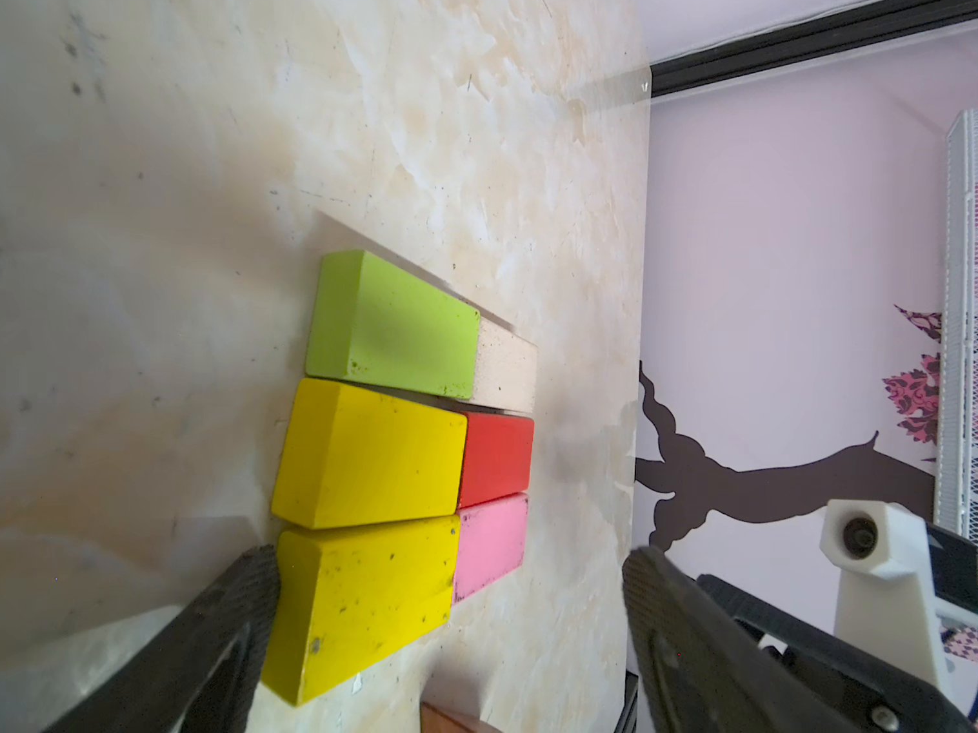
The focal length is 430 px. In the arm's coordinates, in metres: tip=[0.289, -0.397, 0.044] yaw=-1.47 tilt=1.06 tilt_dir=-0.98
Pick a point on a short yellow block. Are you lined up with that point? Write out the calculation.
Short yellow block: pixel (368, 578)
Going straight down, the gripper lands at: (377, 549)
Error right in the image: about -0.004 m
Error up in the image: about -0.006 m
Image right, in the arm's axes = (cos(yaw), sin(yaw)) = (cos(-1.47), sin(-1.47)) = (0.101, -0.995)
Image up, in the arm's axes = (-sin(yaw), cos(yaw)) = (0.995, 0.101)
Move = error right * image right + error up * image up = -0.004 * (0.101, -0.995) + (-0.006) * (0.995, 0.101) = (-0.006, 0.003) m
Goal = tip + move = (0.289, -0.397) + (-0.006, 0.003) = (0.283, -0.394) m
Length of the move = sqrt((-0.006)^2 + 0.003^2) = 0.007 m
Lined up (within 0.02 m)? 0.007 < 0.02, so yes
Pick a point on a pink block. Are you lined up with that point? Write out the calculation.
Pink block: pixel (493, 521)
Going straight down, the gripper lands at: (377, 549)
Error right in the image: about 0.063 m
Error up in the image: about -0.018 m, after correcting for the viewing angle (in raw pixels, the point is above the landing spot)
Image right, in the arm's axes = (cos(yaw), sin(yaw)) = (cos(-1.47), sin(-1.47)) = (0.101, -0.995)
Image up, in the arm's axes = (-sin(yaw), cos(yaw)) = (0.995, 0.101)
Move = error right * image right + error up * image up = 0.063 * (0.101, -0.995) + (-0.018) * (0.995, 0.101) = (-0.012, -0.065) m
Goal = tip + move = (0.289, -0.397) + (-0.012, -0.065) = (0.277, -0.462) m
Length of the move = sqrt((-0.012)^2 + (-0.065)^2) = 0.066 m
Lined up (within 0.02 m)? 0.066 >= 0.02, so no
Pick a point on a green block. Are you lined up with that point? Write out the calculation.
Green block: pixel (394, 334)
Going straight down, the gripper lands at: (377, 549)
Error right in the image: about 0.006 m
Error up in the image: about 0.049 m
Image right, in the arm's axes = (cos(yaw), sin(yaw)) = (cos(-1.47), sin(-1.47)) = (0.101, -0.995)
Image up, in the arm's axes = (-sin(yaw), cos(yaw)) = (0.995, 0.101)
Move = error right * image right + error up * image up = 0.006 * (0.101, -0.995) + 0.049 * (0.995, 0.101) = (0.049, -0.001) m
Goal = tip + move = (0.289, -0.397) + (0.049, -0.001) = (0.338, -0.398) m
Length of the move = sqrt(0.049^2 + (-0.001)^2) = 0.049 m
Lined up (within 0.02 m)? 0.049 >= 0.02, so no
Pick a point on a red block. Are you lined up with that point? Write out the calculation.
Red block: pixel (497, 436)
Going straight down, the gripper lands at: (377, 549)
Error right in the image: about 0.066 m
Error up in the image: about 0.010 m
Image right, in the arm's axes = (cos(yaw), sin(yaw)) = (cos(-1.47), sin(-1.47)) = (0.101, -0.995)
Image up, in the arm's axes = (-sin(yaw), cos(yaw)) = (0.995, 0.101)
Move = error right * image right + error up * image up = 0.066 * (0.101, -0.995) + 0.010 * (0.995, 0.101) = (0.017, -0.065) m
Goal = tip + move = (0.289, -0.397) + (0.017, -0.065) = (0.306, -0.462) m
Length of the move = sqrt(0.017^2 + (-0.065)^2) = 0.067 m
Lined up (within 0.02 m)? 0.067 >= 0.02, so no
